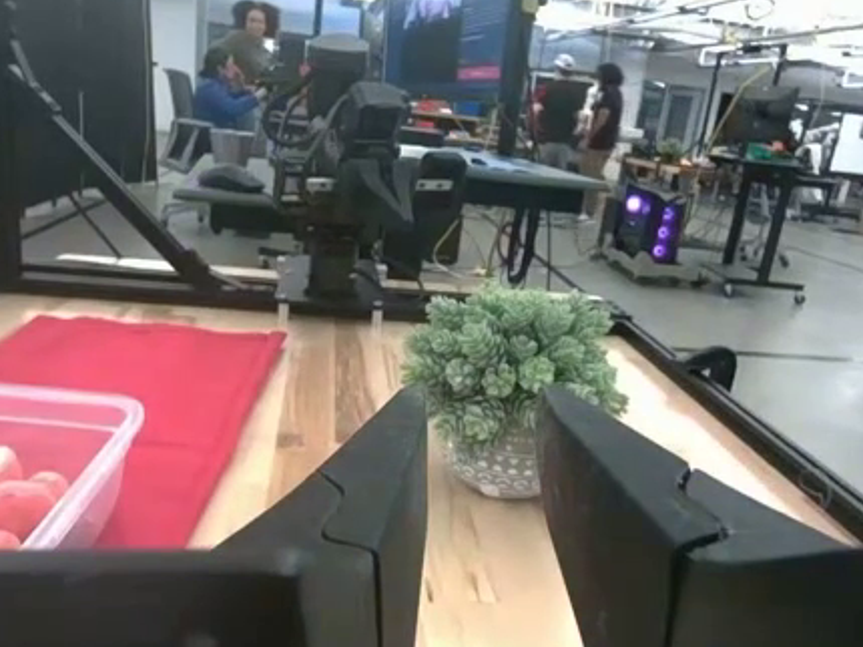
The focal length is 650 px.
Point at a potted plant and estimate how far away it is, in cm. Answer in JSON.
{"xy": [508, 342], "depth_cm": 39.7}
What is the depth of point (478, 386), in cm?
39.0
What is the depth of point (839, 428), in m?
2.61
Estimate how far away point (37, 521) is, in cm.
31.7
